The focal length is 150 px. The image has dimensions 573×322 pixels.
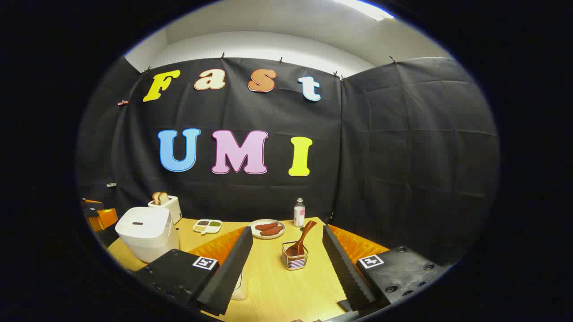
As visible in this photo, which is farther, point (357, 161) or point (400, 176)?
point (357, 161)

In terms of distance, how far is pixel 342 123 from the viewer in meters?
1.199

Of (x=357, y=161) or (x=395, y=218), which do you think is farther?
(x=357, y=161)

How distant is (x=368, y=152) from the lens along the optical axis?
92.6cm

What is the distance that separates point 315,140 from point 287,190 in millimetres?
474

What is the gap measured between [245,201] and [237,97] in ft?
2.649

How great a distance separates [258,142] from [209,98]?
0.516 meters

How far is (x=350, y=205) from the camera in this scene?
3.238ft

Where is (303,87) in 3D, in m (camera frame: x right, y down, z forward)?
(0.134, -0.754, 1.062)

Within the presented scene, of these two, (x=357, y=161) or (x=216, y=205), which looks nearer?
(x=216, y=205)

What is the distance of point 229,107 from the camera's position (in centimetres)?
83.4

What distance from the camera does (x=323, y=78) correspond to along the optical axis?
1172 millimetres

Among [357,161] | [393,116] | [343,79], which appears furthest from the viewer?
[343,79]

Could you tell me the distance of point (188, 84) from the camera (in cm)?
68.4

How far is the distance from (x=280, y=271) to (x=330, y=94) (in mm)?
1508

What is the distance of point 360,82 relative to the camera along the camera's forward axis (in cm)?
98.9

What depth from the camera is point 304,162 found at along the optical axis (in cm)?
103.5

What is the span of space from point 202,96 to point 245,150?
556mm

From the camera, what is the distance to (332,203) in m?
1.146

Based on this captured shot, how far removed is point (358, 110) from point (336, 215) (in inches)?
40.41

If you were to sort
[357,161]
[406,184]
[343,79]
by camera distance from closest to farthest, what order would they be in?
[406,184], [357,161], [343,79]

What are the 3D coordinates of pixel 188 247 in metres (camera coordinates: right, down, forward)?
(-0.449, 0.428, 0.420)

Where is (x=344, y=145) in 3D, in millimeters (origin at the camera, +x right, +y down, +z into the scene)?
(480, -187, 1127)
